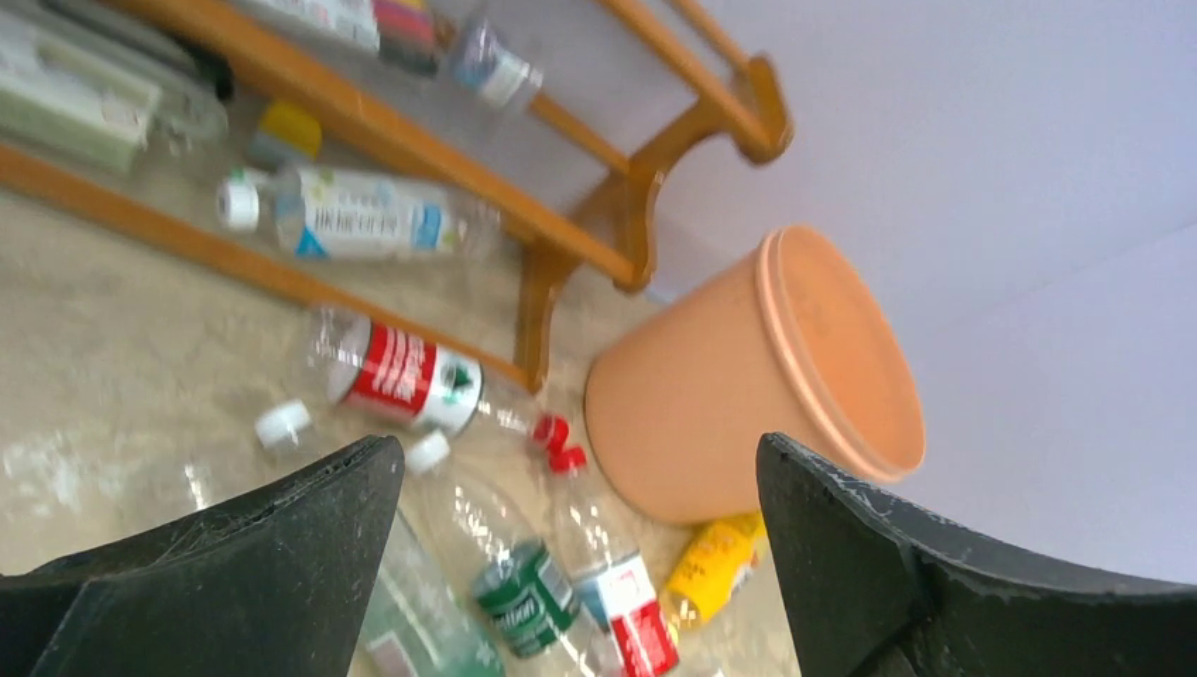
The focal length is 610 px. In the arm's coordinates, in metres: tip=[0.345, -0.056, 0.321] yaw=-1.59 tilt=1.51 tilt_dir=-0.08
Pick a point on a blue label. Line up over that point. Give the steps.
Blue label: pixel (425, 233)
Where the gripper would land: (198, 634)
Gap right in the picture ≈ 0.035 m
Gap up in the picture ≈ 0.277 m
Picture right, in the arm's axes = (cos(yaw), sin(yaw)) = (cos(-1.59), sin(-1.59)) = (-0.019, -1.000)
Picture up, in the arm's axes = (-sin(yaw), cos(yaw)) = (1.000, -0.019)
Move = gap right × picture right + gap up × picture up = 0.035 × (-0.019, -1.000) + 0.277 × (1.000, -0.019) = (0.276, -0.040) m
New position = tip + move = (0.345, -0.056) + (0.276, -0.040) = (0.621, -0.096) m
Length of the move = √(0.276² + (-0.040)²) = 0.279 m
Lined up before moving (within 0.02 m)? 0.279 ≥ 0.02, so no
